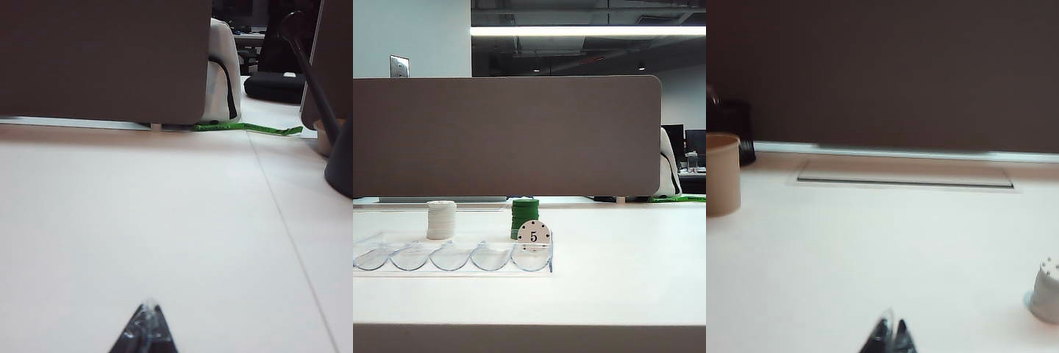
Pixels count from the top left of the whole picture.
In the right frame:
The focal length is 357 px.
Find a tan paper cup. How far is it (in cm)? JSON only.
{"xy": [711, 173], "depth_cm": 45.2}
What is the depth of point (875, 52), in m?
0.632
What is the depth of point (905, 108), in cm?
68.0
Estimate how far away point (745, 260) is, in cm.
40.0
